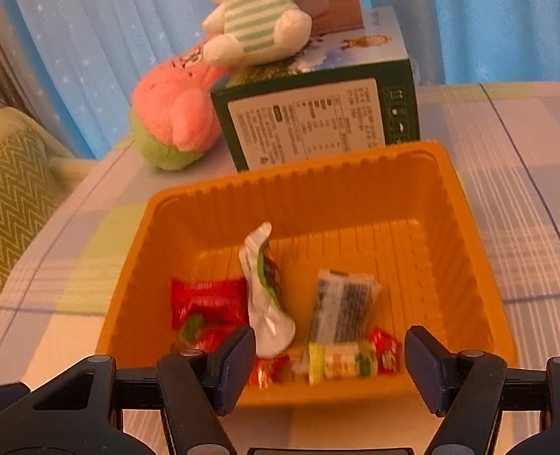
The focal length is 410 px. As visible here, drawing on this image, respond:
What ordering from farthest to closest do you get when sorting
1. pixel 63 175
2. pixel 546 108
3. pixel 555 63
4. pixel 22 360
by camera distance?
pixel 63 175, pixel 555 63, pixel 546 108, pixel 22 360

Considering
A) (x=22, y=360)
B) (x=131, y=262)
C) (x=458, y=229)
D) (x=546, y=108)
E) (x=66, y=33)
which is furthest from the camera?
(x=66, y=33)

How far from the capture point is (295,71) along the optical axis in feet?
1.269

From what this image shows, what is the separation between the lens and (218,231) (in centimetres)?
39.9

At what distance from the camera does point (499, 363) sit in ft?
0.268

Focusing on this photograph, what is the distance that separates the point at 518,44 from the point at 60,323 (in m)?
0.779

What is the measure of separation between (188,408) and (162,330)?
27.8cm

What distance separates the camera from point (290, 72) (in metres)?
0.389

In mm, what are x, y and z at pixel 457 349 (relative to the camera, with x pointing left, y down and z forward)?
(-117, 82, 253)

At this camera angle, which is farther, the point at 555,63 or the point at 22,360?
the point at 555,63

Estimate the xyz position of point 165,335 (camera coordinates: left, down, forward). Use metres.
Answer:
(0.097, 0.089, 0.333)

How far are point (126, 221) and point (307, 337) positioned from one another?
308mm

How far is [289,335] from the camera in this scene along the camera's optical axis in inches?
11.76

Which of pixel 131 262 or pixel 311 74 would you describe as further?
pixel 311 74

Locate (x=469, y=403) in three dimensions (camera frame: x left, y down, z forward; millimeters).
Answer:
(-35, 33, 68)

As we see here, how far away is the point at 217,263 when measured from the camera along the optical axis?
15.63 inches

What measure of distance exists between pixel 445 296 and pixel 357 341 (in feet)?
0.245

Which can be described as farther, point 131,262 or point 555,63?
point 555,63

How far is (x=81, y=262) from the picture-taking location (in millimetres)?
474

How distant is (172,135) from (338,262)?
26.5 cm

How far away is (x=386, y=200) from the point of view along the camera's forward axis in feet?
1.175

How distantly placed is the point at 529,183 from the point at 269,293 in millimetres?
278

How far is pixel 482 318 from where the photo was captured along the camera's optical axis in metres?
0.219
